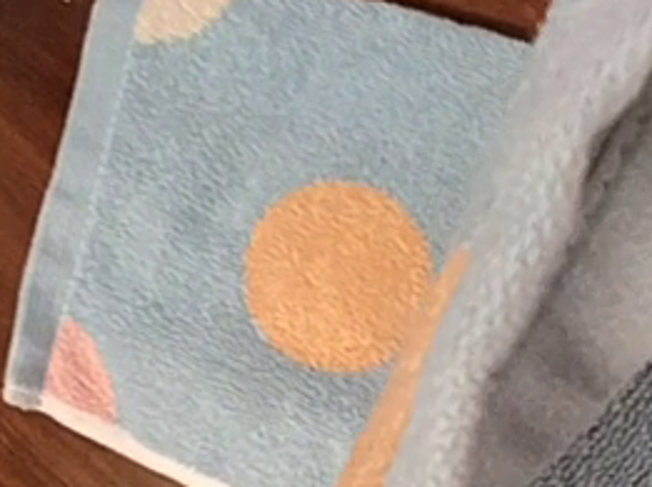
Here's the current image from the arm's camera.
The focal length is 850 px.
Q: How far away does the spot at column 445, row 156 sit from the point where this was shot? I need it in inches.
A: 7.3 in.
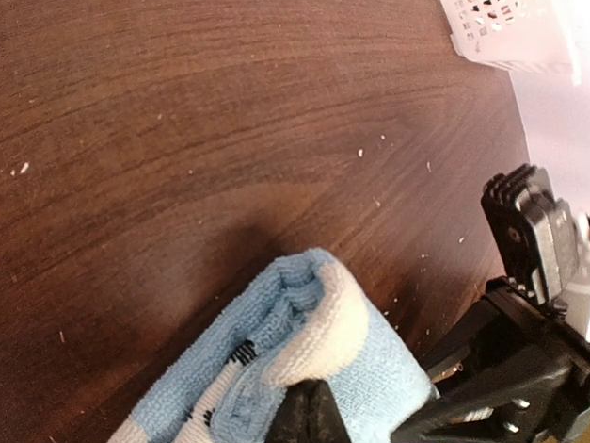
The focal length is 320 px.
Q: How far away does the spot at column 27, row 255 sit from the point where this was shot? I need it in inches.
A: 2.5 in.
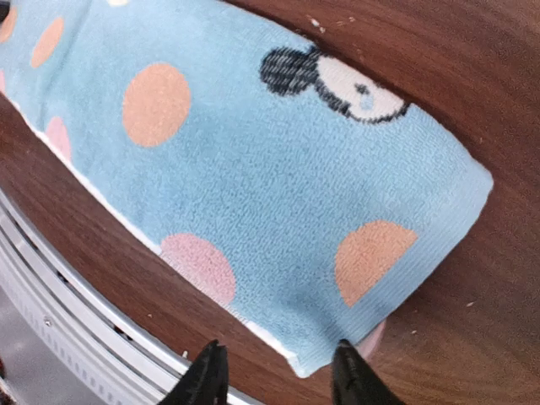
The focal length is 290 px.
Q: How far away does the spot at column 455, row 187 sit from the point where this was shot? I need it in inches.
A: 3.7 in.
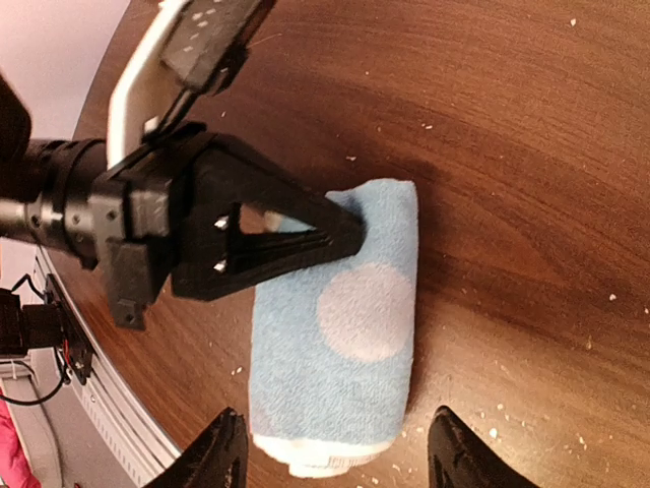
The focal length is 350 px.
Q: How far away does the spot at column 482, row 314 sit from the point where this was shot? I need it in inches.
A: 6.2 in.
